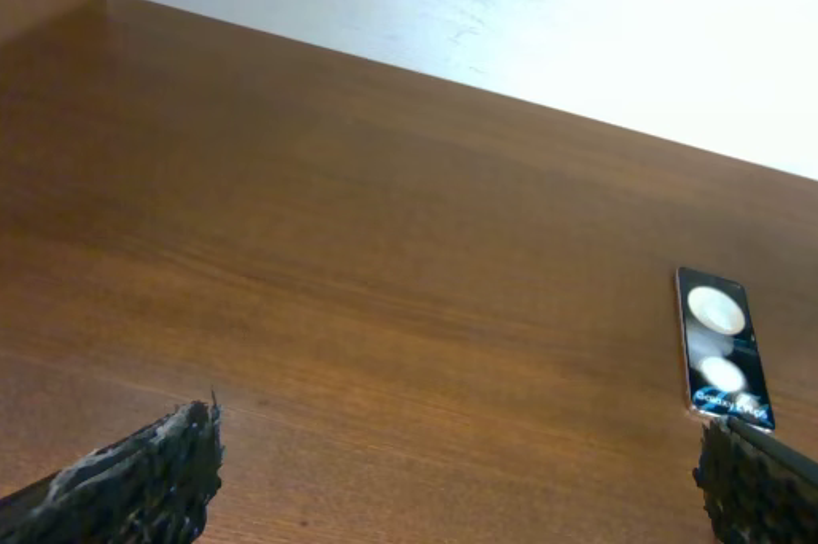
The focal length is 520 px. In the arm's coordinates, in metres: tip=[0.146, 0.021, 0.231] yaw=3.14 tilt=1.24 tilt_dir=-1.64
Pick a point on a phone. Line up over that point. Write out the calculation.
Phone: pixel (726, 379)
Spot straight below the gripper: below the image
Error right in the image ~ 0.269 m
Error up in the image ~ 0.190 m
Image right, in the arm's axes = (cos(yaw), sin(yaw)) = (cos(3.14), sin(3.14)) = (-1.000, 0.002)
Image up, in the arm's axes = (-sin(yaw), cos(yaw)) = (-0.002, -1.000)
Move = error right * image right + error up * image up = 0.269 * (-1.000, 0.002) + 0.190 * (-0.002, -1.000) = (-0.269, -0.189) m
Target = tip + move = (0.146, 0.021) + (-0.269, -0.189) = (-0.123, -0.168) m
Distance to move = sqrt((-0.269)**2 + (-0.189)**2) = 0.329 m
Lined up to begin with (within 0.02 m)? 0.329 >= 0.02, so no
